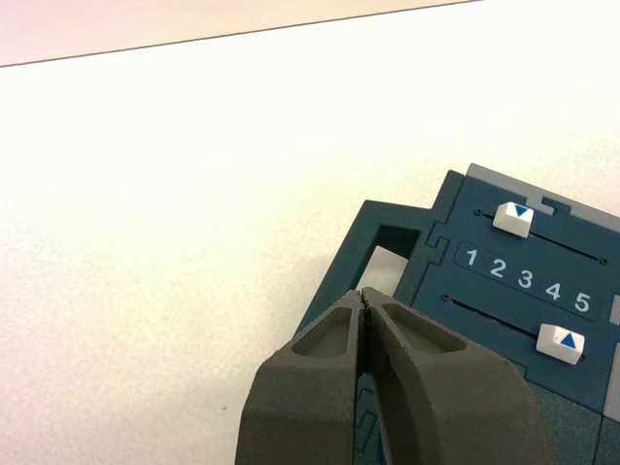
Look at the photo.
Which of the surface at (x=238, y=74) and the surface at (x=143, y=231) is the camera farther from?
Answer:
surface at (x=238, y=74)
Along the viewing direction, how far away is the surface at (x=216, y=127)? (in inches) No need to be exact. Number only.
Answer:
15
Estimate how far the surface at (x=590, y=427) lies from the surface at (x=585, y=41) in the physical scene. (in inches) No need to be exact. Number only.
Answer:
15
Tell me if the surface at (x=268, y=301) is beyond 6 inches from the camera. Return a boolean.
Answer:
true
